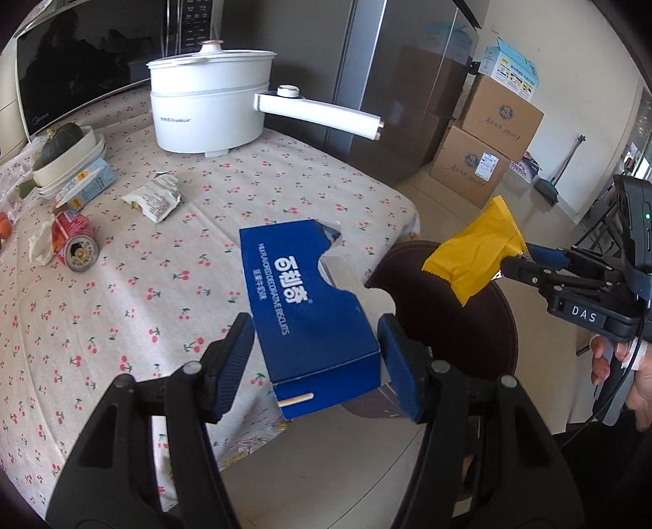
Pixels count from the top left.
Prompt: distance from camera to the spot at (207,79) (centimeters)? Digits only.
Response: 26.9

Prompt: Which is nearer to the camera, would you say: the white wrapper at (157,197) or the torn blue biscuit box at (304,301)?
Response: torn blue biscuit box

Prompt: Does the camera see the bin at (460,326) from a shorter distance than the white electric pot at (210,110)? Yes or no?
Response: no

